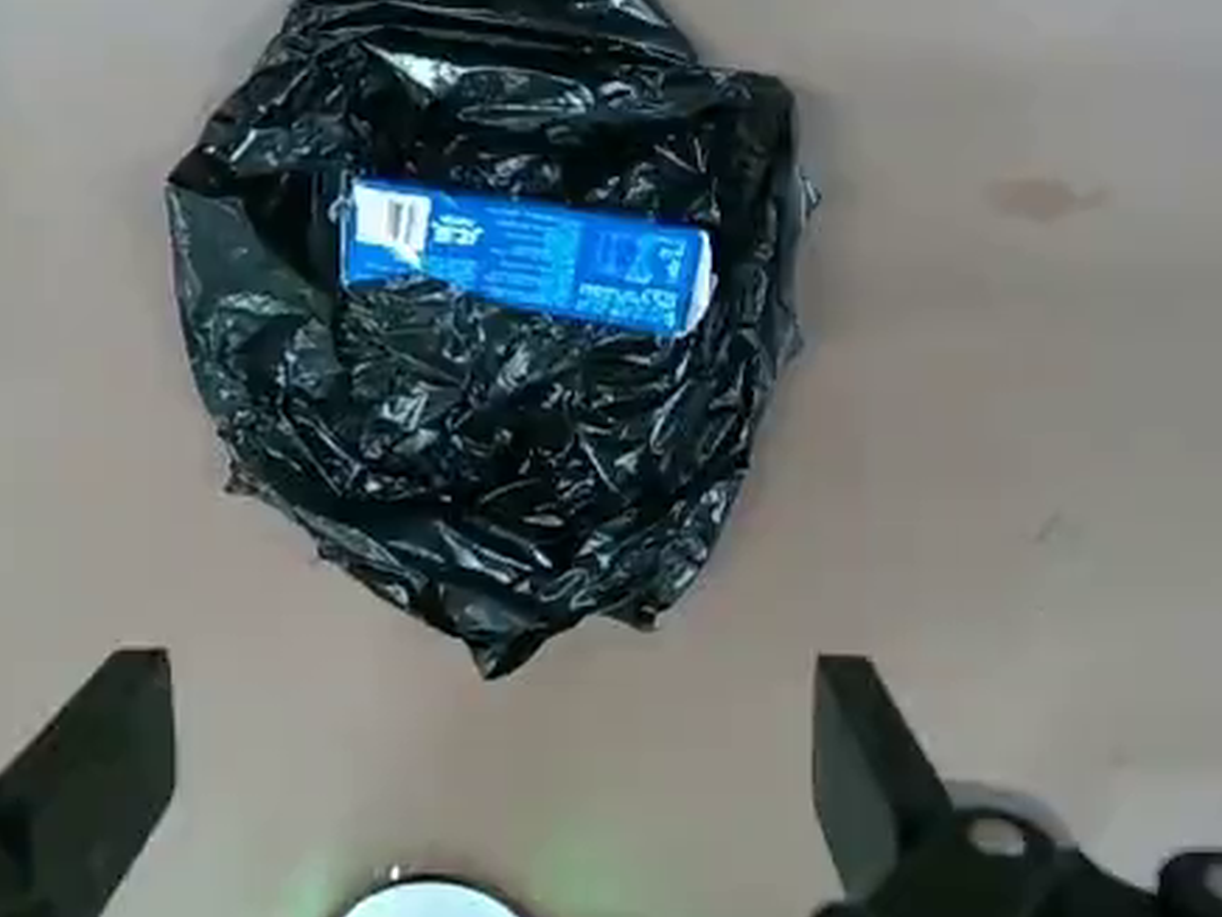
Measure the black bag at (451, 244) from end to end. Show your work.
True size ≈ 32.9 cm
Endpoints: (237, 88), (749, 461)
Apparent size = √((749 - 237)² + (461 - 88)²) = 633 px
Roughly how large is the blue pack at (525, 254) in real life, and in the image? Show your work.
True size ≈ 18.9 cm
Endpoints: (337, 223), (713, 286)
Apparent size = √((713 - 337)² + (286 - 223)²) = 381 px
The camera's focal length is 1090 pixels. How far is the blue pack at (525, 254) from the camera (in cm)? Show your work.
Distance from the camera = focal length × true size / apparent size = 1090 × 18.9 / 381 = 54.1 cm
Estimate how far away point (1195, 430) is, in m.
0.638
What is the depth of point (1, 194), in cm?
58.6
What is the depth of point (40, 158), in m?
0.581
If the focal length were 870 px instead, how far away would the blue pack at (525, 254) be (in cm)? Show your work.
Distance from the camera = focal length × true size / apparent size = 870 × 18.9 / 381 = 43.2 cm
